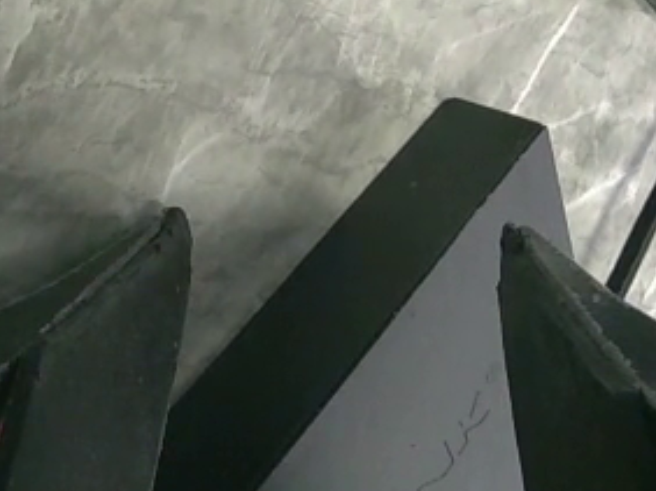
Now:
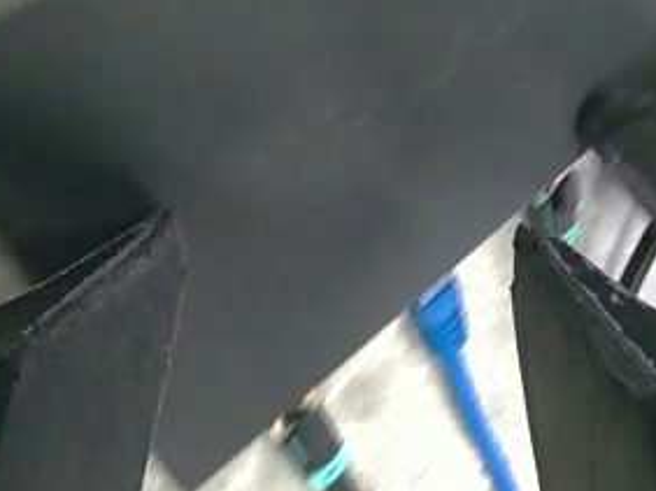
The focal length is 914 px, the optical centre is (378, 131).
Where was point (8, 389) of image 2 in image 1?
on the gripper
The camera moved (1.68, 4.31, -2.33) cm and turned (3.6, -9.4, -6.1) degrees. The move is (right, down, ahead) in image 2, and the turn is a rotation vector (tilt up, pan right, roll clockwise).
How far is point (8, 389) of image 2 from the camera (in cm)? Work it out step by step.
Match in image 1: it moves with the camera, so can't triangulate
Depth ~ 8.4 cm
